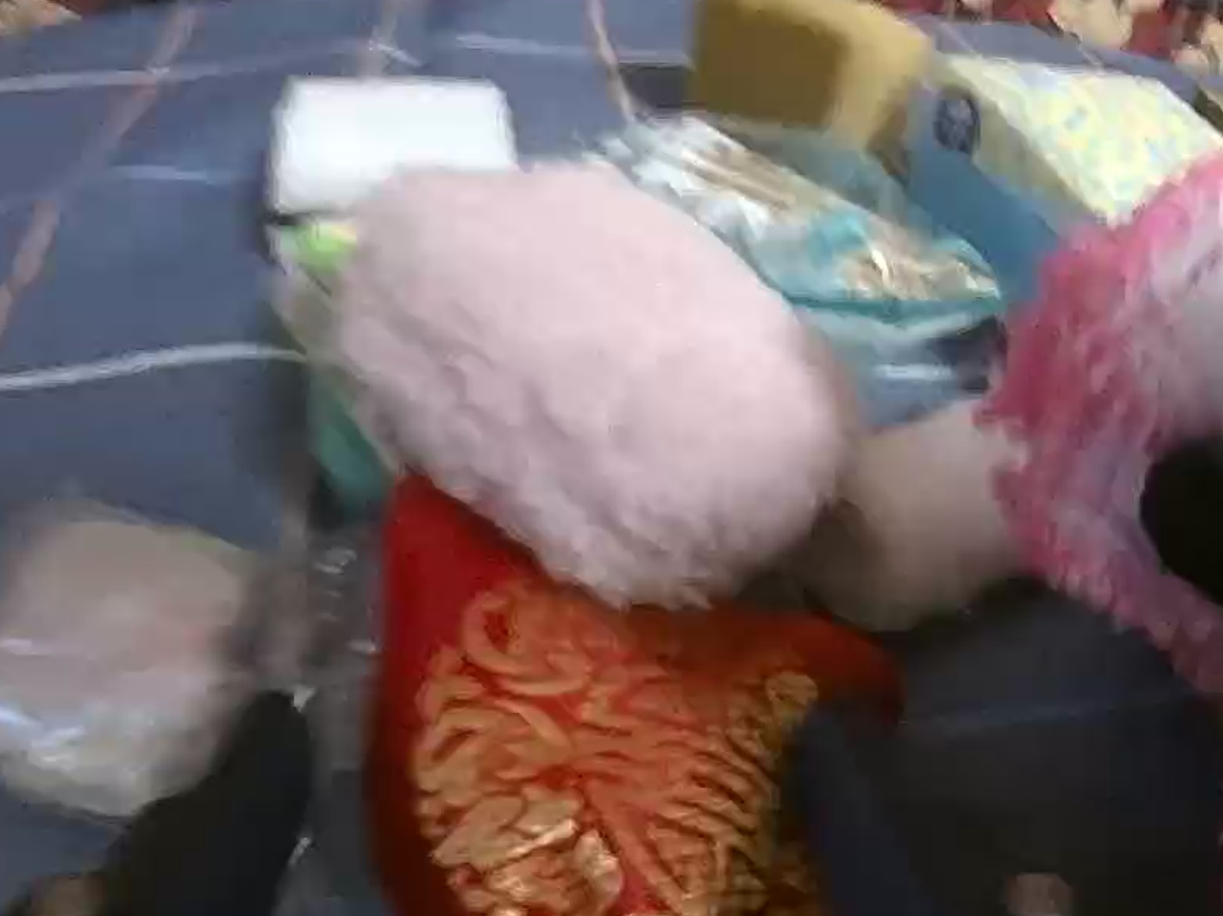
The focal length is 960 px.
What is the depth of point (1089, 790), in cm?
14.2
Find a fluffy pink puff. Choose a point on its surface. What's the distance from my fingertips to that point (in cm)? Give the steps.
Where the fingertips would meet: at (552, 717), depth ~ 13.1 cm
Fluffy pink puff: at (551, 341), depth ~ 10.7 cm
Ahead = object depth - fingertip depth = 10.7 - 13.1 = -2.4 cm
Right of the fingertips ~ 0.0 cm
Down from the fingertips ~ -4.9 cm
Distance = sqrt(ahead**2 + right**2 + down**2) = sqrt((-2.4)**2 + 0.0**2 + (-4.9)**2) = 5.5 cm
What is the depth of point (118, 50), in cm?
33.9
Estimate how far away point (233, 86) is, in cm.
31.0
